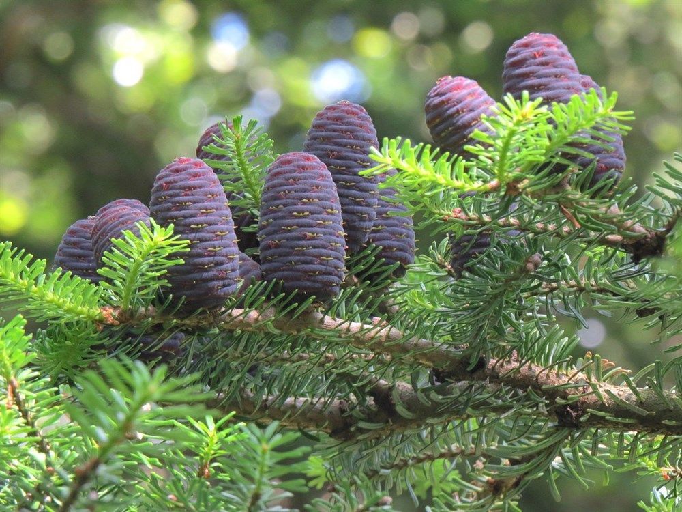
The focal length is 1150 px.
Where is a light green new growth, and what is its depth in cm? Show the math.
Pixel: (242, 162)
Edge pixels: (238, 115), (247, 211)
Size in the image = √((247 − 238)² + (211 − 115)²) = 96 px
Actual size ≈ 4.8 cm
Distance from the camera = focal length × actual size / size in the image = 1150 × 4.8 / 96 = 57.5 cm
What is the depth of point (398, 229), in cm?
57.9
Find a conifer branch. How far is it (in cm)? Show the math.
Pixel: (452, 366)
Edge pixels: (189, 321), (680, 414)
Size in the image = √((680 − 189)² + (414 − 321)²) = 500 px
Actual size ≈ 23.7 cm
Distance from the camera = focal length × actual size / size in the image = 1150 × 23.7 / 500 = 54.5 cm
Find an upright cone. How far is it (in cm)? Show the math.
Pixel: (202, 229)
Edge pixels: (181, 158), (214, 307)
Size in the image = √((214 − 181)² + (307 − 158)²) = 153 px
Actual size ≈ 6.7 cm
Distance from the camera = focal length × actual size / size in the image = 1150 × 6.7 / 153 = 50.4 cm
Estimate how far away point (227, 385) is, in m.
0.549
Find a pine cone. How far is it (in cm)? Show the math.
Pixel: (346, 162)
Edge pixels: (336, 104), (361, 246)
Size in the image = √((361 − 336)² + (246 − 104)²) = 144 px
Actual size ≈ 7.0 cm
Distance from the camera = focal length × actual size / size in the image = 1150 × 7.0 / 144 = 55.9 cm
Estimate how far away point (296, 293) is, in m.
0.519
